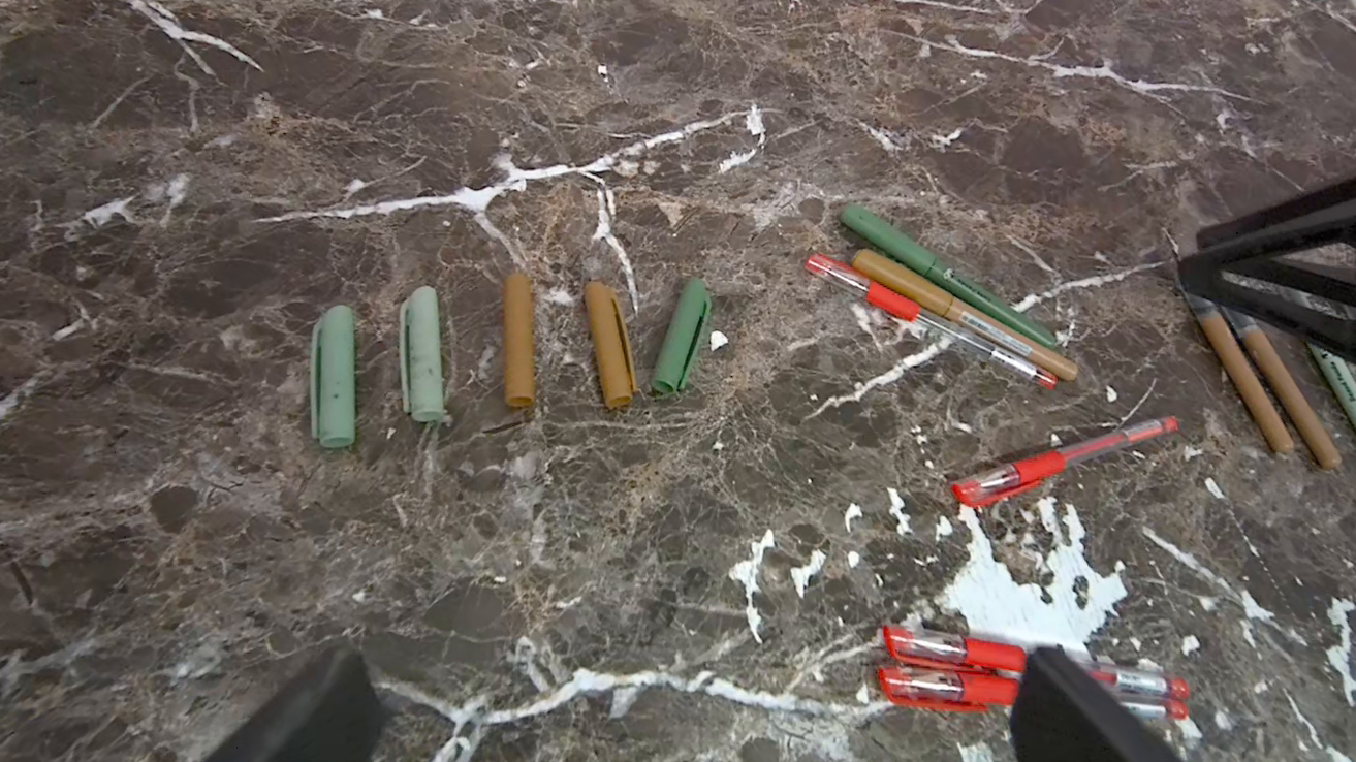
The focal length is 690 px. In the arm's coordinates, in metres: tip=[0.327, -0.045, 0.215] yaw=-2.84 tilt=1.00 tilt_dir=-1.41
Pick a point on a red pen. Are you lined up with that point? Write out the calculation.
Red pen: pixel (1018, 477)
Spot straight below the gripper: (572, 700)
Error right in the image ≈ 0.213 m
Error up in the image ≈ 0.092 m
Image right, in the arm's axes = (cos(yaw), sin(yaw)) = (cos(-2.84), sin(-2.84)) = (-0.955, -0.297)
Image up, in the arm's axes = (-sin(yaw), cos(yaw)) = (0.297, -0.955)
Move = error right × image right + error up × image up = 0.213 × (-0.955, -0.297) + 0.092 × (0.297, -0.955) = (-0.176, -0.151) m
Target = tip + move = (0.327, -0.045) + (-0.176, -0.151) = (0.151, -0.196) m
Length of the move = √((-0.176)² + (-0.151)²) = 0.232 m
Lined up (within 0.02 m)? 0.232 ≥ 0.02, so no
